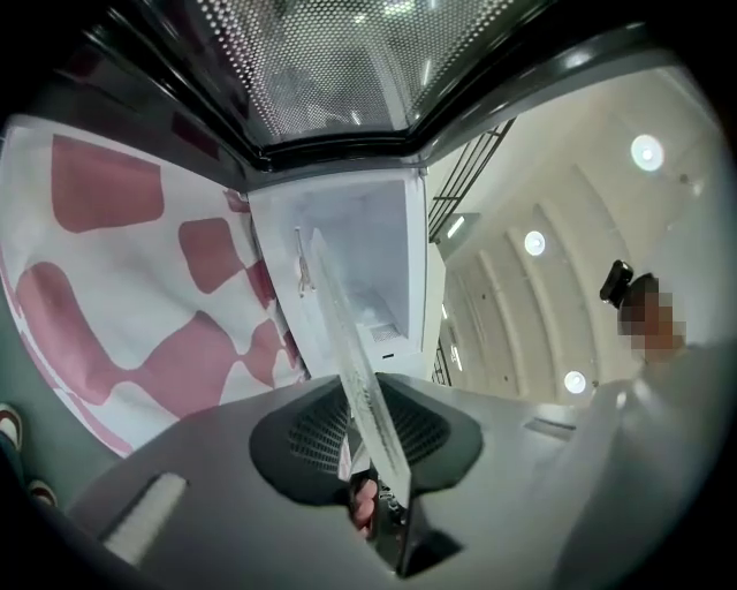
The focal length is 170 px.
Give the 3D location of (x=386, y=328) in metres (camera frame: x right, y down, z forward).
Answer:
(0.045, 0.078, 0.372)

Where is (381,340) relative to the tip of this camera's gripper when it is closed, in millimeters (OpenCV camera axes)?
(26, 44, 241)

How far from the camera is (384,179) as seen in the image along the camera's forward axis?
20.8cm

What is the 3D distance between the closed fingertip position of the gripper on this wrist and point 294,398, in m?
0.056

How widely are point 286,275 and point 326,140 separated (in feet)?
0.615

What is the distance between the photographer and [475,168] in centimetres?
235.6

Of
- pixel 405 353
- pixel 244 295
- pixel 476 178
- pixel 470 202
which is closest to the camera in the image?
pixel 244 295

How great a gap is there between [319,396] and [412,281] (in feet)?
0.780

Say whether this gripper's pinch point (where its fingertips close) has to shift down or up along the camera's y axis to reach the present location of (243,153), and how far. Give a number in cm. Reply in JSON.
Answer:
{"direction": "up", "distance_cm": 16.7}

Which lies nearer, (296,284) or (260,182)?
(260,182)

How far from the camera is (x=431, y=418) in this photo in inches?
2.48

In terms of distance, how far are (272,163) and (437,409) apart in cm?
23.3

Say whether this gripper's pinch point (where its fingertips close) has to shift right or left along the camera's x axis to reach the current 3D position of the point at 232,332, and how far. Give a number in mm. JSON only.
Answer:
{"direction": "left", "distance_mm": 145}

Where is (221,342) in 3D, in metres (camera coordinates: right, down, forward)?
(-0.133, 0.046, 0.132)

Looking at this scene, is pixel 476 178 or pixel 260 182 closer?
pixel 260 182

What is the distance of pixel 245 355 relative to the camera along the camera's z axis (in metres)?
0.164

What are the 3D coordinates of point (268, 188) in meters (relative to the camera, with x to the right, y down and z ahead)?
(-0.122, -0.133, 0.185)

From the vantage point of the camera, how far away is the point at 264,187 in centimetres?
17.9

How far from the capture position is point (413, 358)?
0.351 m

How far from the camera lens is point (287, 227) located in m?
0.233

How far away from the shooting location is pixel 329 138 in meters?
0.136

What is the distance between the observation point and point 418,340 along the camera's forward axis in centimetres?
34.2

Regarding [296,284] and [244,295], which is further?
[296,284]

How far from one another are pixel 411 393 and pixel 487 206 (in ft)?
14.746

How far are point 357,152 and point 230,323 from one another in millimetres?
219

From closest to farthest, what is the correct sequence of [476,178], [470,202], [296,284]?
[296,284] → [476,178] → [470,202]

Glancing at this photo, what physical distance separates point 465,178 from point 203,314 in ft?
12.276
